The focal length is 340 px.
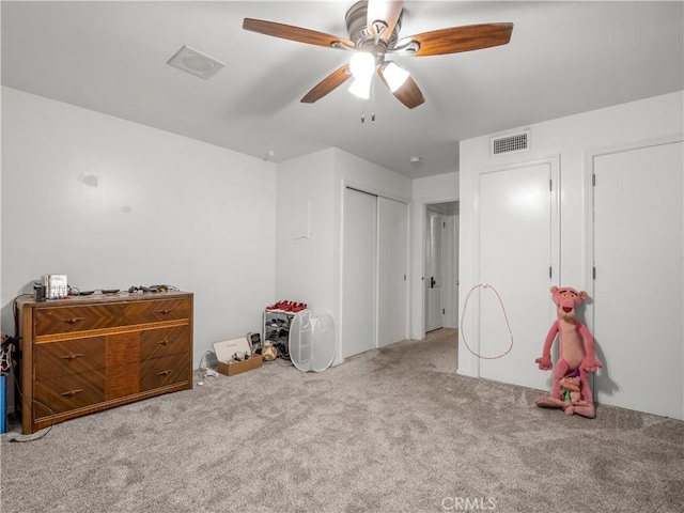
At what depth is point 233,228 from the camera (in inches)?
160

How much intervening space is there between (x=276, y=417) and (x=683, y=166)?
3.60m

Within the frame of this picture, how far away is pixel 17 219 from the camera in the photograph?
264 cm

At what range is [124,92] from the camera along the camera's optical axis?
266 centimetres

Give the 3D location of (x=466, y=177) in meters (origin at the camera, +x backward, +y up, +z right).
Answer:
(-3.58, 0.83, 1.32)

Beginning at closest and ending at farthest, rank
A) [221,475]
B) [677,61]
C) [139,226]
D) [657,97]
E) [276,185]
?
1. [221,475]
2. [677,61]
3. [657,97]
4. [139,226]
5. [276,185]

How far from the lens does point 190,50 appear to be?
210 centimetres

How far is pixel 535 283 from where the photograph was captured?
10.3 ft

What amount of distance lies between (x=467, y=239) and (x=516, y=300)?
76 cm

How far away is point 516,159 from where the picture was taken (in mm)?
3293

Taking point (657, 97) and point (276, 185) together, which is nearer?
point (657, 97)

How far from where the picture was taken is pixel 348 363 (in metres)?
3.90

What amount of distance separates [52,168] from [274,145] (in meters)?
2.00

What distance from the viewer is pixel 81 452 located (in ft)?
6.62

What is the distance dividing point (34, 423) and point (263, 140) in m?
3.01

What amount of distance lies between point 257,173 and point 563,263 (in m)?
3.52

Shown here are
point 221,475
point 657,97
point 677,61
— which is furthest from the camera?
point 657,97

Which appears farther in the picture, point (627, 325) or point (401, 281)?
point (401, 281)

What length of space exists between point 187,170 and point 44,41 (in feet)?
5.43

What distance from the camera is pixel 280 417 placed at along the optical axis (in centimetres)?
251

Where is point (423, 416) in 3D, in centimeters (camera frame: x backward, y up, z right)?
(-255, -121, 62)

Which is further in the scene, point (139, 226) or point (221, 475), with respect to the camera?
point (139, 226)

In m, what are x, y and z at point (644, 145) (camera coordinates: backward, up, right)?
(-2.68, 0.88, 2.41)
